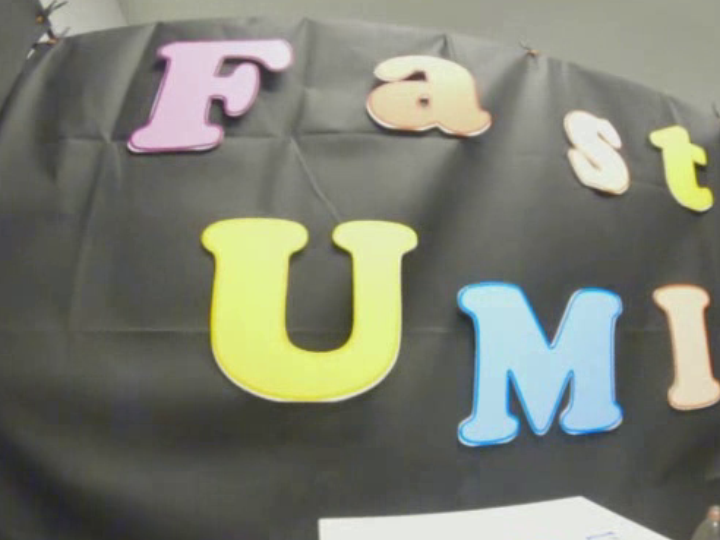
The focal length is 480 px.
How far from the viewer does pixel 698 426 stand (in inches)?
31.09

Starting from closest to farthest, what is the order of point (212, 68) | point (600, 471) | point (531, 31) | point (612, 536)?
1. point (612, 536)
2. point (600, 471)
3. point (212, 68)
4. point (531, 31)

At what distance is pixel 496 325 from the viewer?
800 millimetres

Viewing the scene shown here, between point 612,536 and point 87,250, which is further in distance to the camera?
point 87,250

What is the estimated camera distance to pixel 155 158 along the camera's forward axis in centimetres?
79.0

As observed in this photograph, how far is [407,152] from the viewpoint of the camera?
0.887m

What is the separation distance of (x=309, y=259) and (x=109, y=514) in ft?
1.900

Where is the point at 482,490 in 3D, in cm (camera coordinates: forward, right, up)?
(70.5, 21.2, -42.9)

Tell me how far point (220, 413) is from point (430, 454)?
35.2 centimetres

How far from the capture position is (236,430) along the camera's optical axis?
65.2 centimetres

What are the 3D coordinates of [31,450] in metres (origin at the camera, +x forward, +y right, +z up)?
(0.559, -0.535, -0.291)

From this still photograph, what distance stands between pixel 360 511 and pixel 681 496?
0.725m

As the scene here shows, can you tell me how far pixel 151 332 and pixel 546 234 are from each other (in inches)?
29.58

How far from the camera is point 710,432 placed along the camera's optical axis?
784 mm

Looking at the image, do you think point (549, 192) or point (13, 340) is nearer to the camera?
point (13, 340)

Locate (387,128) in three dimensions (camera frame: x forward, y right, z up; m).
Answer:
(0.902, 0.050, 0.326)

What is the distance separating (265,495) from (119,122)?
82.3 centimetres

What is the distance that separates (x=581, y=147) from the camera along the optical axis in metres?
0.980

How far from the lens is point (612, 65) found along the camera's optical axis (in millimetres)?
1702

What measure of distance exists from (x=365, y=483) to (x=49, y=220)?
29.63 inches

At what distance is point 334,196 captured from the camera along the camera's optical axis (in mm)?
832

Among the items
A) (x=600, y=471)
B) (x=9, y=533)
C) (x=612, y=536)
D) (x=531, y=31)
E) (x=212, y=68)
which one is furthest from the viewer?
(x=531, y=31)

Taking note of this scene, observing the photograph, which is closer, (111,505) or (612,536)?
(612,536)
